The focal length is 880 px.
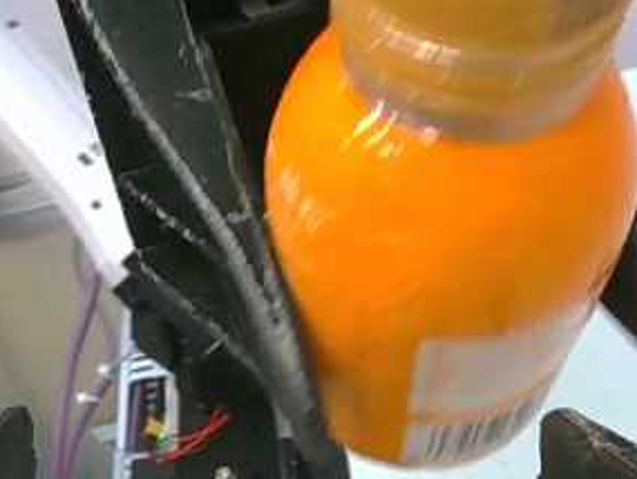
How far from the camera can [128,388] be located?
2.121 ft

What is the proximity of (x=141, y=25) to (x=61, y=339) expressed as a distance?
58.3 cm

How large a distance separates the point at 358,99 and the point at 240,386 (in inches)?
19.32

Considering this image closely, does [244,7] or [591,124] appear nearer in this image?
[591,124]

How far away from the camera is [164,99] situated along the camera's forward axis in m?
0.17

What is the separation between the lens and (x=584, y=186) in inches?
5.14

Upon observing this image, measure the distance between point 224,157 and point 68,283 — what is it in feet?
2.05

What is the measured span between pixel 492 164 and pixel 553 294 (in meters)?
0.03

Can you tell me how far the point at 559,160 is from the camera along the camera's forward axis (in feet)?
0.42

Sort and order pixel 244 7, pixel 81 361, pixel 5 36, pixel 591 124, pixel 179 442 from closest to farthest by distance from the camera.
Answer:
pixel 591 124
pixel 244 7
pixel 5 36
pixel 179 442
pixel 81 361

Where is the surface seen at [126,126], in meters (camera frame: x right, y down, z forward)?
(-0.042, -0.024, 0.191)

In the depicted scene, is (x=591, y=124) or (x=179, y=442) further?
(x=179, y=442)

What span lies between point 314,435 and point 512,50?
0.266 feet

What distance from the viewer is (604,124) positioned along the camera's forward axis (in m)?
0.13

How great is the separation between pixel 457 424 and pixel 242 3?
9.6 cm

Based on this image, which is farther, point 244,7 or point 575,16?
point 244,7

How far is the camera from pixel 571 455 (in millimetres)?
129

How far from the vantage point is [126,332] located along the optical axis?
26.98 inches

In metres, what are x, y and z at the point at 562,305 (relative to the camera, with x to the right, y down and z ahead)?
(0.039, 0.011, 0.140)

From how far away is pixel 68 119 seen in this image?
1.664 ft

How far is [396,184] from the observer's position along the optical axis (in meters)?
0.13

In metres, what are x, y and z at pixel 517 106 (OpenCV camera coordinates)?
(0.026, -0.017, 0.119)

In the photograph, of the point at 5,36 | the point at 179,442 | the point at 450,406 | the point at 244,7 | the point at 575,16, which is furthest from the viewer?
the point at 179,442
